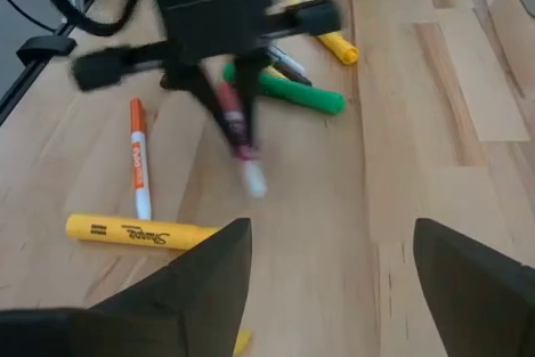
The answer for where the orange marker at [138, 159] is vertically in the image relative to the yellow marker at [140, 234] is up.
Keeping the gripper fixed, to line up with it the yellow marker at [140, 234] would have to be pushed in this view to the right.
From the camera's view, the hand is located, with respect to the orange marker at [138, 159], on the right.
